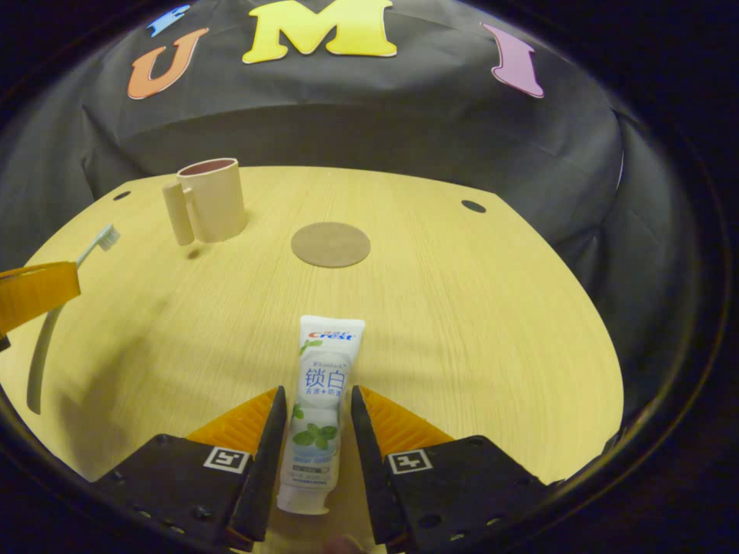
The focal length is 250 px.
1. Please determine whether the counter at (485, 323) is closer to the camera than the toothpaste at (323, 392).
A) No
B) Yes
A
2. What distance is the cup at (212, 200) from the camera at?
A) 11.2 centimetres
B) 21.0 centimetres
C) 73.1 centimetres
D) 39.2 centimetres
B
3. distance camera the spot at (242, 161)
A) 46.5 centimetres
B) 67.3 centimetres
A
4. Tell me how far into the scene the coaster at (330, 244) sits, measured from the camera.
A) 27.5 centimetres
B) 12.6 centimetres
A
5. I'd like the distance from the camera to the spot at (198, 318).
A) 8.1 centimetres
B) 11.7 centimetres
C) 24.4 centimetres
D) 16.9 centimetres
D
